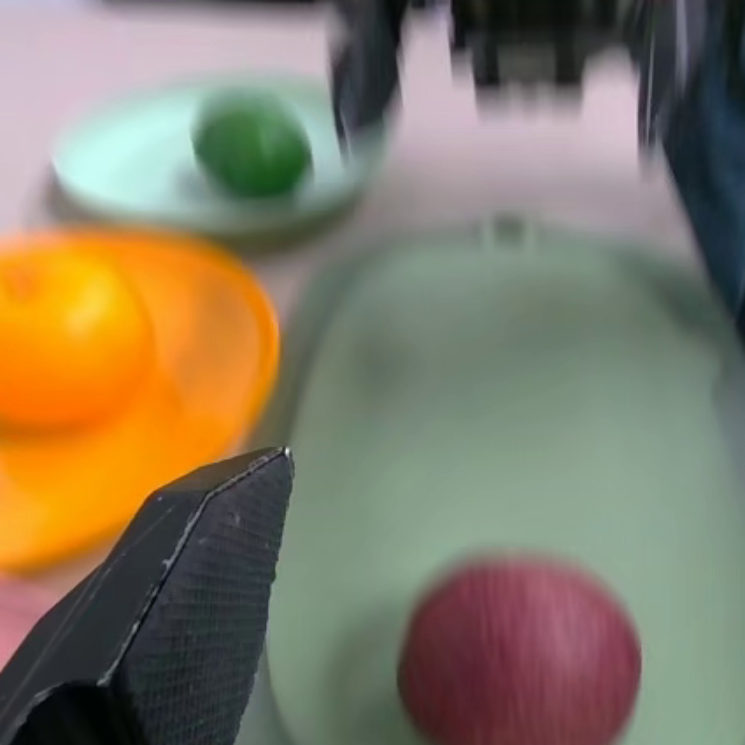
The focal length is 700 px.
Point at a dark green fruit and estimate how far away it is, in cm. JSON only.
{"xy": [255, 144], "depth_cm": 37.0}
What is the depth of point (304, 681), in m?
0.203
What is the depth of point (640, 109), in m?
0.172
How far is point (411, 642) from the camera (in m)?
0.174
